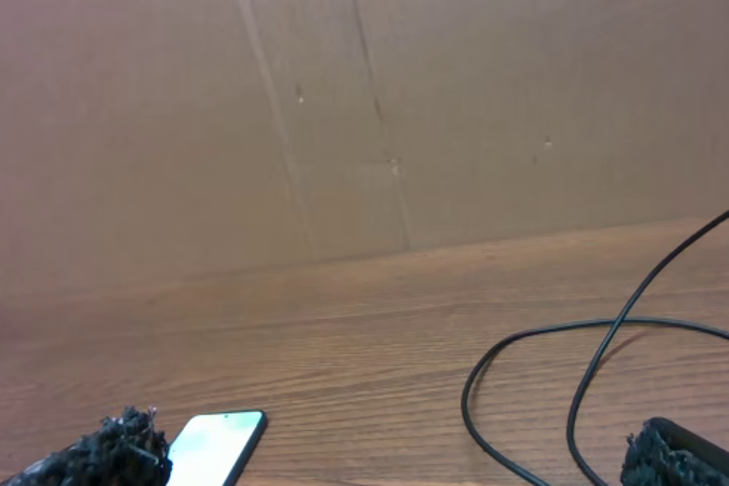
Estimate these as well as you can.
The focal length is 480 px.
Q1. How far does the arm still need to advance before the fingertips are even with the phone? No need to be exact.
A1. about 21 cm

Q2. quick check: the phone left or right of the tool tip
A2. left

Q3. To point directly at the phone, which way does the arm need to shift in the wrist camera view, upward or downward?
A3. down

